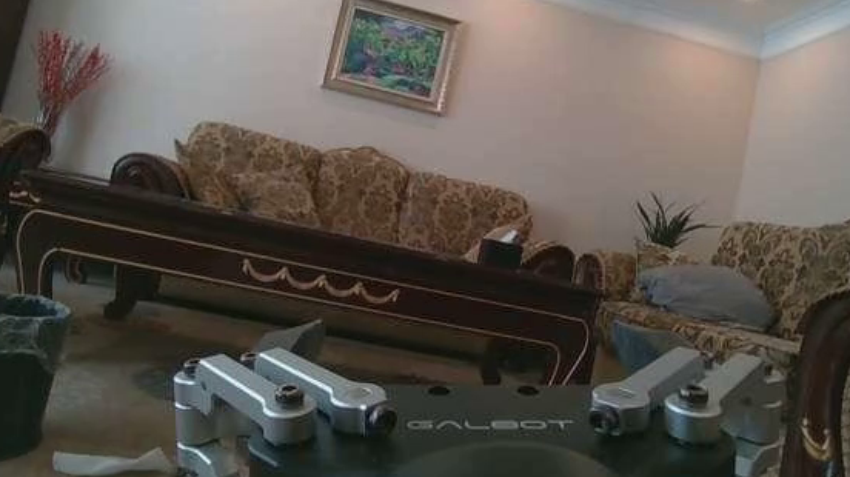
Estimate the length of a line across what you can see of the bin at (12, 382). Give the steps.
Physical size: about 32.8 cm
Edges: (12, 294), (12, 457)
Size in the image = 457 - 294 = 163 px
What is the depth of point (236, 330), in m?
2.577
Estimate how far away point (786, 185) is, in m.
3.818
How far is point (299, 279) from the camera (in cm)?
174.6
